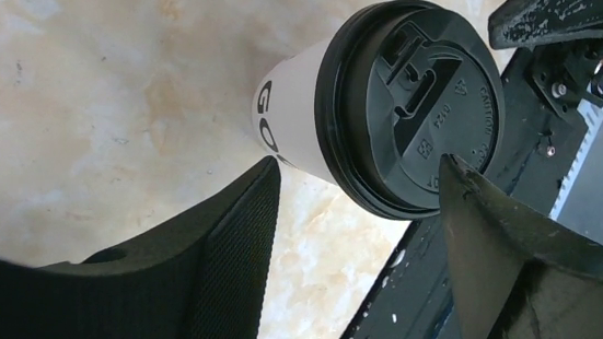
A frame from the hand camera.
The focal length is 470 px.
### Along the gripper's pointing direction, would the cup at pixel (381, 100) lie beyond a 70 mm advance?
nope

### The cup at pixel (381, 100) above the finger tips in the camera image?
yep

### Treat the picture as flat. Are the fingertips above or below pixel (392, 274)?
above

